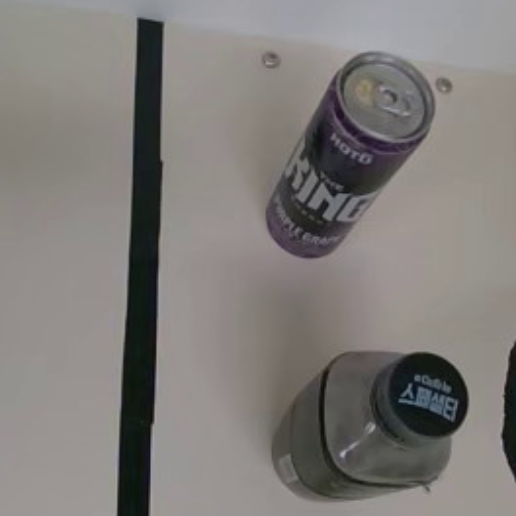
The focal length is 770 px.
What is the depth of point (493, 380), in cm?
53.3
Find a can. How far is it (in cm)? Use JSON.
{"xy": [372, 116], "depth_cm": 39.3}
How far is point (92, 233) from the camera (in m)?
0.489
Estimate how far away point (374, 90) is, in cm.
39.8
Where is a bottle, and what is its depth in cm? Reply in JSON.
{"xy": [364, 432], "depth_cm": 34.8}
